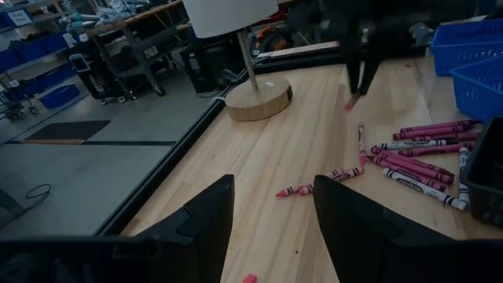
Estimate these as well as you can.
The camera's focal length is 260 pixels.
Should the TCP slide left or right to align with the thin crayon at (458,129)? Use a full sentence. The thin crayon at (458,129) is positioned to the gripper's right.
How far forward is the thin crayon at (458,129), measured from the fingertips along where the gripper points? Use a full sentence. For the fingertips to be even with the thin crayon at (458,129), the arm must advance 213 millimetres.
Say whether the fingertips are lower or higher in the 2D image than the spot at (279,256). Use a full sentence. The fingertips are higher in the 2D image.
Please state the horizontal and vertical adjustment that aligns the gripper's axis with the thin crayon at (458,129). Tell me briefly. Move 251 millimetres to the right and 37 millimetres down.
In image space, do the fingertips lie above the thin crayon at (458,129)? No.
